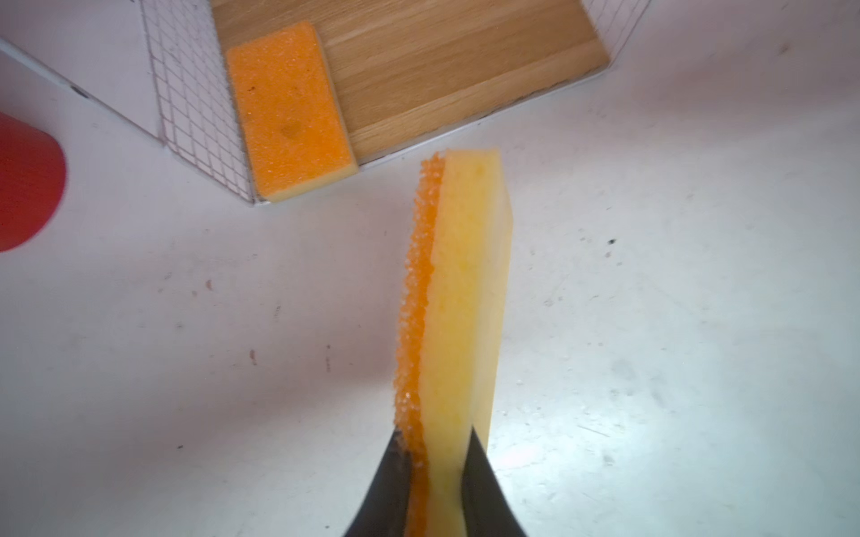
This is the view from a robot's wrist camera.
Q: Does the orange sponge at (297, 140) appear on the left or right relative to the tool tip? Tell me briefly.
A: left
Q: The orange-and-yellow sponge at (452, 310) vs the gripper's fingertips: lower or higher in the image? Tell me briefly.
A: In the image, the orange-and-yellow sponge at (452, 310) appears higher than the gripper's fingertips.
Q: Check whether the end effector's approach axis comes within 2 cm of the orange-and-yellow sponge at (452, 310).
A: No
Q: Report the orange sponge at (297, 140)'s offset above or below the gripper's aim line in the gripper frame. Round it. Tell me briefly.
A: You'd move 7 cm up.
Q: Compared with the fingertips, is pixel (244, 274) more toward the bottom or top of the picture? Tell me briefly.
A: Pixel (244, 274) is nearer the top of the picture than the fingertips.
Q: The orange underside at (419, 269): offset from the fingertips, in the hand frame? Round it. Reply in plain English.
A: 0 cm to the left, 5 cm up and 1 cm forward, gripper frame.
